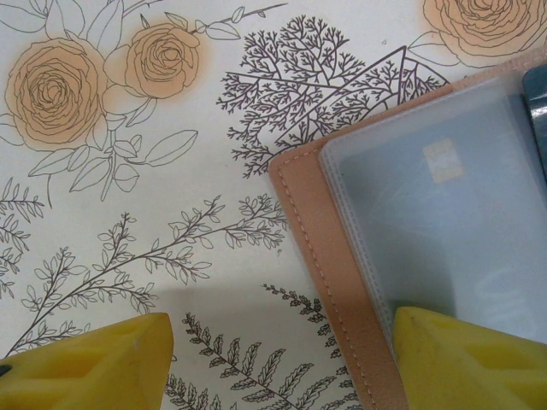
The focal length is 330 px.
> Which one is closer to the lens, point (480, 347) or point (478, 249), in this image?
Point (480, 347).
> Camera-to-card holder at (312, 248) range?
About 103 millimetres.
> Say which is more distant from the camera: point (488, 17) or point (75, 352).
Point (488, 17).
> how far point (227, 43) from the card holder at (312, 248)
About 73 millimetres.
